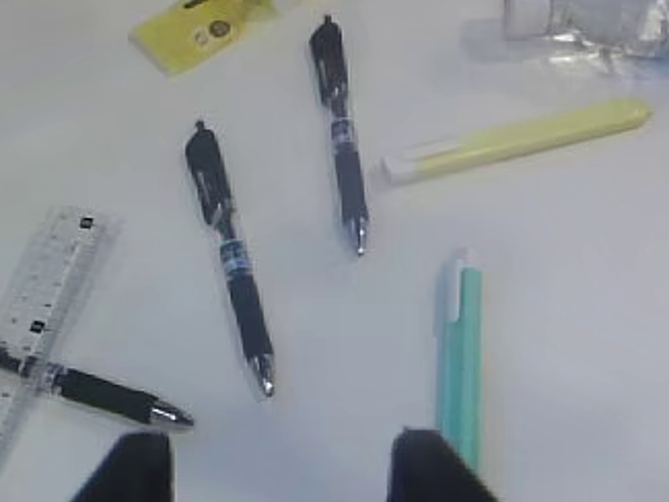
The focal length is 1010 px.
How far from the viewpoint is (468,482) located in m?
0.106

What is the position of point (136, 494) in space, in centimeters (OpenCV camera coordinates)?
(-2.0, 2.4, 9.9)

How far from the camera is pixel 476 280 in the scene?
1.367 feet

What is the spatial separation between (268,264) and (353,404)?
0.074 meters

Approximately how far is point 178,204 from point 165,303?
0.053 meters

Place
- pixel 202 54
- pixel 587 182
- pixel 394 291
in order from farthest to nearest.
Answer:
pixel 202 54 > pixel 587 182 > pixel 394 291

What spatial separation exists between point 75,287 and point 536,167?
0.212 m

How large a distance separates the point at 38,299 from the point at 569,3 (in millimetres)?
278

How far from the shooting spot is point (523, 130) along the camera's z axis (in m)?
0.468

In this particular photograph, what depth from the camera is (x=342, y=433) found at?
39.2 cm

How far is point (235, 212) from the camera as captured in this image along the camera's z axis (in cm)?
44.9

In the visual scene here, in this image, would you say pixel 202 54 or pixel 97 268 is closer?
pixel 97 268

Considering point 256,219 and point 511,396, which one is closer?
point 511,396

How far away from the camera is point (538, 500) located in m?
0.378

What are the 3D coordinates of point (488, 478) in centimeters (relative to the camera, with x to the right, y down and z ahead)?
(5.7, 8.4, 38.2)

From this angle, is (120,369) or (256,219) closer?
(120,369)

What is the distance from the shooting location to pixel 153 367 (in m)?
0.407

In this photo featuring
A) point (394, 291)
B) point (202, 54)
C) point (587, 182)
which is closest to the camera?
point (394, 291)

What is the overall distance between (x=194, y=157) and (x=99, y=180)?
46 millimetres

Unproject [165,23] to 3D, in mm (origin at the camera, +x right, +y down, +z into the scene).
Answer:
(-87, -117, 514)

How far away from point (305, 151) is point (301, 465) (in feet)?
0.509

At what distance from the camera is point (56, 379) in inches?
15.60

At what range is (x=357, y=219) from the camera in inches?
17.28
